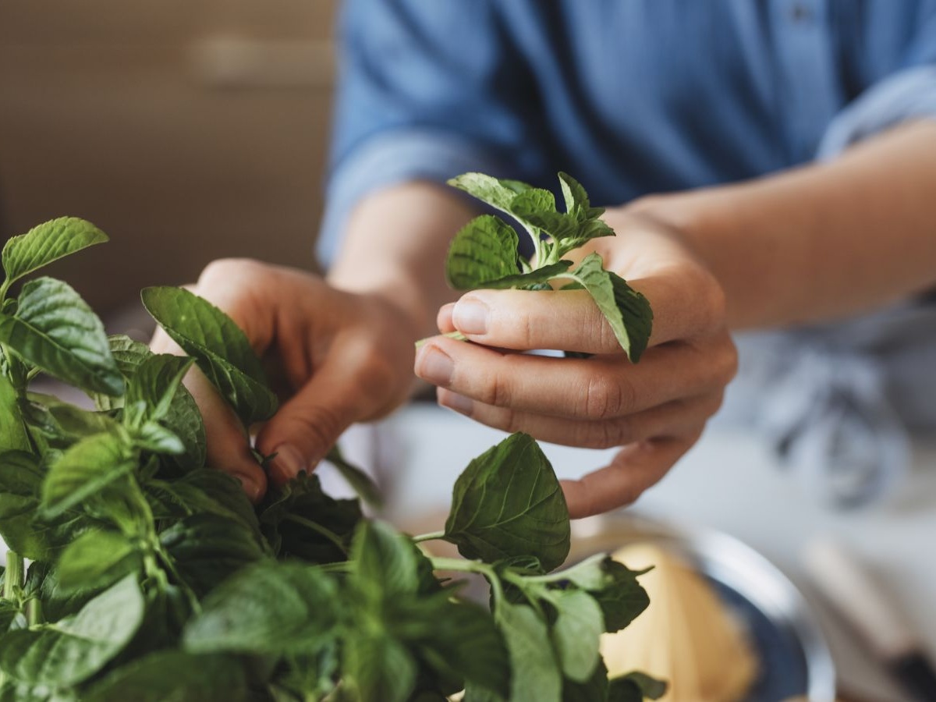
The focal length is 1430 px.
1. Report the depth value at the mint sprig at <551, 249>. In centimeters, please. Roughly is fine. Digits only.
45
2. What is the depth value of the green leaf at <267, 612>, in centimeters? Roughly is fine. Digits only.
36
